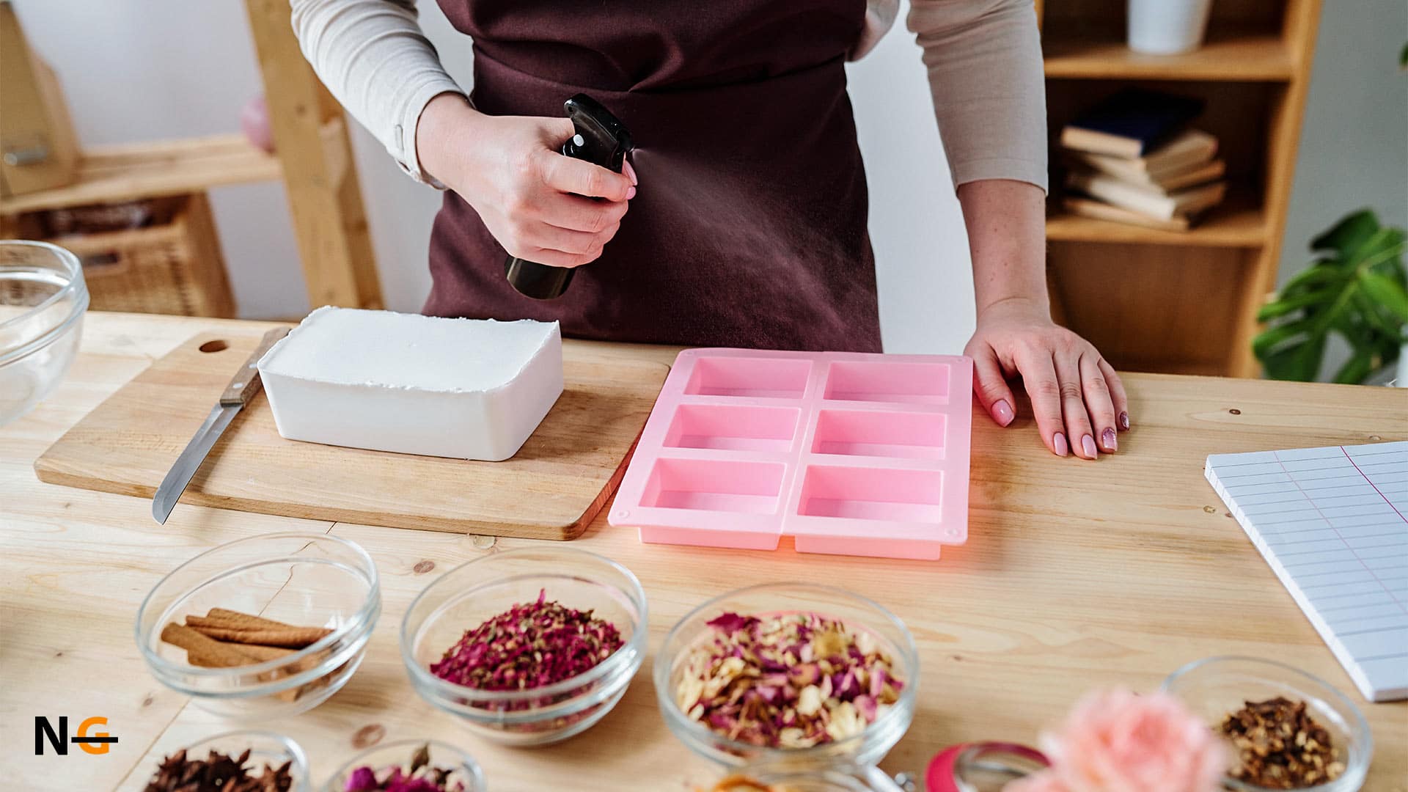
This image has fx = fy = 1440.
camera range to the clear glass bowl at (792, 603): 675 millimetres
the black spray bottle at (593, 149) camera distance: 807 millimetres
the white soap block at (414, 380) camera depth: 817 millimetres
